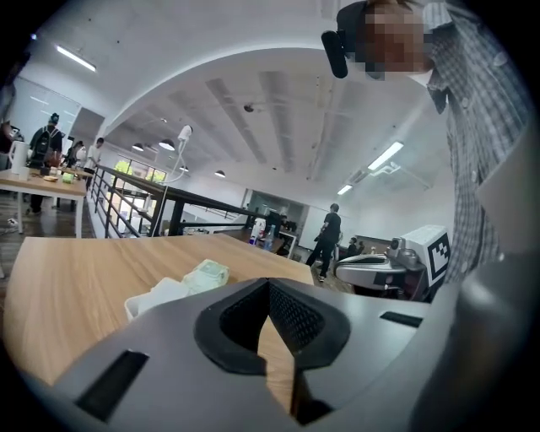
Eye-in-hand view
- I want the one farther from the camera, pixel 225,131 or pixel 234,227. Answer in a sentence.
- That would be pixel 225,131.
- Which of pixel 275,179 and pixel 342,152 is at the front, depth-wise? Answer in a sentence.
- Pixel 342,152 is closer to the camera.
- Tell me how far into the scene pixel 213,115 sits, measured from the camera. Answer in meters. Answer in a sentence.
- It's roughly 3.21 m from the lens.
- Estimate the real-world distance between pixel 213,115 and pixel 290,99. Answer in meters. Tell me briefly.
- Straight line: 2.53 m.
- How far is it from pixel 342,152 over to pixel 275,179? Answer in meters. Tell me briefly.
- Around 3.16 m.
- How far away from the viewer does pixel 340,172 sit? Answer in meters. Tell me briefly.
- Looks like 4.16 m.
- Depth to pixel 290,99, please. Answer in meters. Answer in a sentence.
- The depth is 2.17 m.
- How far from pixel 225,131 is pixel 234,227? Answer in meters. Tell me briefly.
- ~4.12 m
